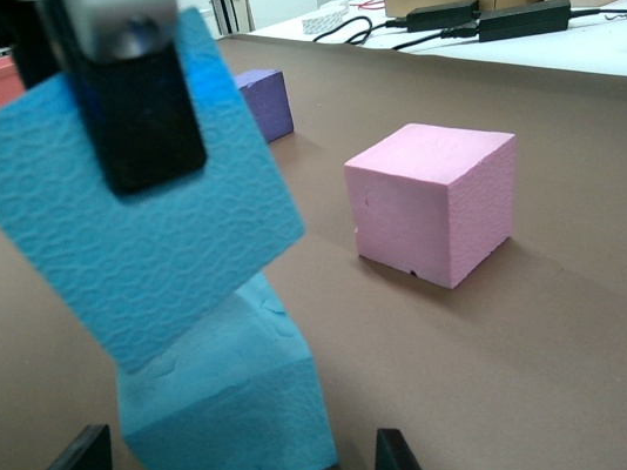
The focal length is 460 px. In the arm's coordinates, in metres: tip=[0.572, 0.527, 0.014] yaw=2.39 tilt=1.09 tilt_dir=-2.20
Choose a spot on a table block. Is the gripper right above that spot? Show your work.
Table block: pixel (228, 430)
Going straight down, the gripper lands at: (247, 437)
Error right in the image ≈ -0.001 m
Error up in the image ≈ -0.009 m
Image right, in the arm's axes = (cos(yaw), sin(yaw)) = (cos(2.39), sin(2.39)) = (-0.731, 0.683)
Image up, in the arm's axes = (-sin(yaw), cos(yaw)) = (-0.683, -0.731)
Move = error right * image right + error up * image up = -0.001 * (-0.731, 0.683) + (-0.009) * (-0.683, -0.731) = (0.007, 0.006) m
Goal = tip + move = (0.572, 0.527) + (0.007, 0.006) = (0.579, 0.533) m
Distance to move = sqrt(0.007^2 + 0.006^2) = 0.009 m
Lined up (within 0.02 m)? 0.009 < 0.02, so yes
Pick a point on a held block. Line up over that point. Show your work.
Held block: pixel (123, 235)
Going straight down, the gripper lands at: (247, 437)
Error right in the image ≈ -0.005 m
Error up in the image ≈ -0.005 m (as if seen from straight overhead; perspective puts the point's pixel above the landing spot)
Image right, in the arm's axes = (cos(yaw), sin(yaw)) = (cos(2.39), sin(2.39)) = (-0.731, 0.683)
Image up, in the arm's axes = (-sin(yaw), cos(yaw)) = (-0.683, -0.731)
Move = error right * image right + error up * image up = -0.005 * (-0.731, 0.683) + (-0.005) * (-0.683, -0.731) = (0.007, 0.000) m
Goal = tip + move = (0.572, 0.527) + (0.007, 0.000) = (0.579, 0.527) m
Distance to move = sqrt(0.007^2 + 0.000^2) = 0.007 m
Lined up already (within 0.02 m)? 0.007 < 0.02, so yes
